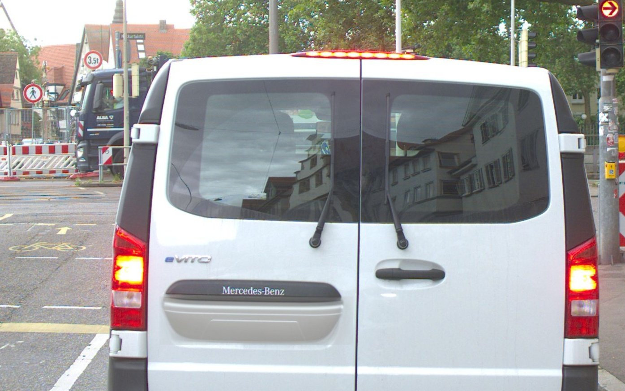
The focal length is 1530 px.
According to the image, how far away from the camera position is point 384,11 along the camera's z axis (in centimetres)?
4771

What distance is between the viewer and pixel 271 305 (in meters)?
5.44

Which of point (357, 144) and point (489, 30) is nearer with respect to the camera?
point (357, 144)

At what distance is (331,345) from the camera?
546 centimetres

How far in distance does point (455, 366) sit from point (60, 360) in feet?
18.6

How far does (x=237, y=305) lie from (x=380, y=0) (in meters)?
43.7

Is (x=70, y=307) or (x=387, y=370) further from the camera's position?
(x=70, y=307)

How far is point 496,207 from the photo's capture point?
546cm

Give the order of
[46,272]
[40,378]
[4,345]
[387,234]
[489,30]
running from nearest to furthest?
[387,234] → [40,378] → [4,345] → [46,272] → [489,30]

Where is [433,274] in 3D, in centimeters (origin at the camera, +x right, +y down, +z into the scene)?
(43, 28, 544)

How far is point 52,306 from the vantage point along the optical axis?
13.6 m

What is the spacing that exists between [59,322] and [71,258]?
19.2 ft

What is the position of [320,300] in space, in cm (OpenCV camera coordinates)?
(3, 37, 543)

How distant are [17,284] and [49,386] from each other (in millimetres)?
5921

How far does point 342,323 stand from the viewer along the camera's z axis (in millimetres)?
5436

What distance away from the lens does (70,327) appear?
12.2m

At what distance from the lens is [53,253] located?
18.8 m

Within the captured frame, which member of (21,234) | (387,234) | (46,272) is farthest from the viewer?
(21,234)

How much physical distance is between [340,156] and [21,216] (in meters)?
21.9

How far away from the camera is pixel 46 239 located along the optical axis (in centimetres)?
2063

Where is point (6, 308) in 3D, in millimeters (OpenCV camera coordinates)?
(-2640, 969, 13297)

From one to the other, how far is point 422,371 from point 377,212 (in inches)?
22.9

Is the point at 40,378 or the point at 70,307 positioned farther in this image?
the point at 70,307
